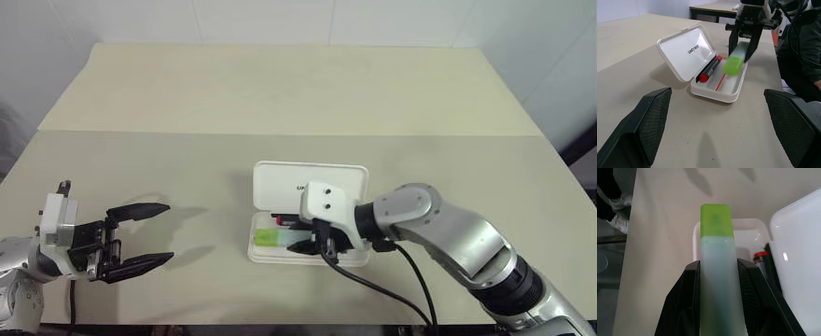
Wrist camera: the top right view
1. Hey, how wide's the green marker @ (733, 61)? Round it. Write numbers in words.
Three centimetres
